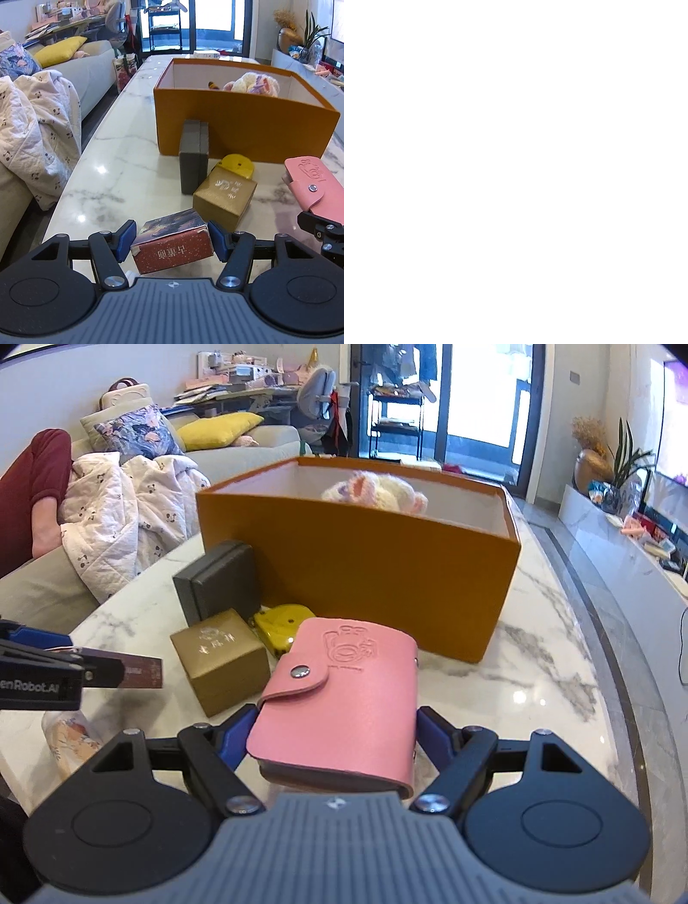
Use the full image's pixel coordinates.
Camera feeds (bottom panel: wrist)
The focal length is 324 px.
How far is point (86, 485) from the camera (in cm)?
62.0
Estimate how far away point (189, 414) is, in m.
1.48
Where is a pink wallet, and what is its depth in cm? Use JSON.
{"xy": [340, 693], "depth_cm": 13.0}
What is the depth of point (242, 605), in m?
0.28
